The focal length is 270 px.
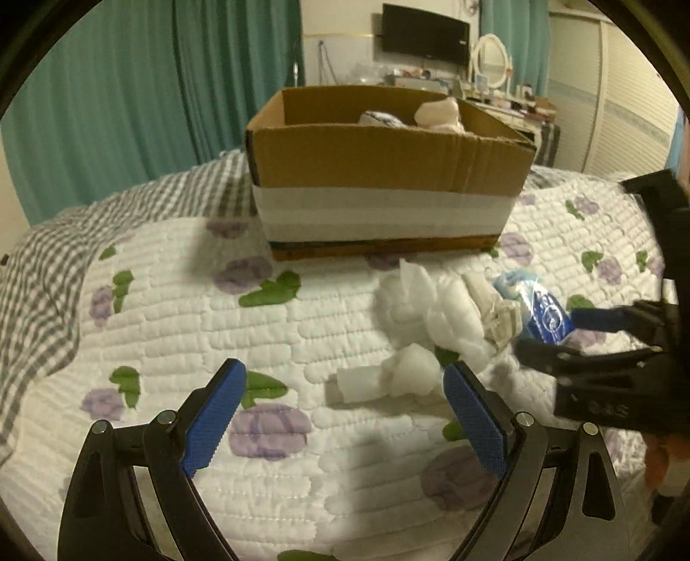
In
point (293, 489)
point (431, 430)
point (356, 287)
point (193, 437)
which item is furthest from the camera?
point (356, 287)

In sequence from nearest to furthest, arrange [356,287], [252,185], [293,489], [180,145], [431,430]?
[293,489] < [431,430] < [252,185] < [356,287] < [180,145]

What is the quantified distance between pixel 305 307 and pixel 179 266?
0.121 metres

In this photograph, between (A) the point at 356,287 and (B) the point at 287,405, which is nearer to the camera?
(B) the point at 287,405

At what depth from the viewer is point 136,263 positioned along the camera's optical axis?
19.8 cm

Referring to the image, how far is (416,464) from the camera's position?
118mm

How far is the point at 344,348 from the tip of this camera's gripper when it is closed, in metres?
0.037

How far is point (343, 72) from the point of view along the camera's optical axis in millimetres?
1433

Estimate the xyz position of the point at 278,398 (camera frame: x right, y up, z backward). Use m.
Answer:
(-0.039, -0.065, -0.148)

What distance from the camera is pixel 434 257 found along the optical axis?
0.217 meters

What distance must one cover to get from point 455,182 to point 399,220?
5.0cm

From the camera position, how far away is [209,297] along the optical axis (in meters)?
0.184

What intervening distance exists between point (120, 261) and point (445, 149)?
11.94 inches

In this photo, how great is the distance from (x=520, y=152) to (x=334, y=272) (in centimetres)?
17.5

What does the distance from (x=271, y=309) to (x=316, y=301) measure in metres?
0.032

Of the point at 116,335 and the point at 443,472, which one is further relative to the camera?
the point at 116,335

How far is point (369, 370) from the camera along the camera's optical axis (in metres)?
0.155

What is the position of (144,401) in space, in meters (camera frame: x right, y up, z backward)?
(-0.142, -0.080, -0.139)

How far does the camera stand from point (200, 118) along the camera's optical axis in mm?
1456

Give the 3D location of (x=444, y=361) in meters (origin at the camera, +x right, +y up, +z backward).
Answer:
(0.066, -0.046, -0.160)

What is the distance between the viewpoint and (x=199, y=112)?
142.3cm

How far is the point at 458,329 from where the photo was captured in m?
0.145

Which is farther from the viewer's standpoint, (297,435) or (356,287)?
(356,287)

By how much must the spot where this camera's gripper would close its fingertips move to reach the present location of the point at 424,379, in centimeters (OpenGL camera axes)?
(4.4, -1.4, -0.4)

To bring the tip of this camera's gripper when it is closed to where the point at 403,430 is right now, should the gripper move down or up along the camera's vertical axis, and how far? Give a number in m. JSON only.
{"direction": "down", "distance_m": 0.045}

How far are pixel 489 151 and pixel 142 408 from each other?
0.303 meters

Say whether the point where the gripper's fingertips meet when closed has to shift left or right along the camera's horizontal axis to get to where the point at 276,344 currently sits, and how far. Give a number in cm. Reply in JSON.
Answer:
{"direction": "left", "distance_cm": 4.3}
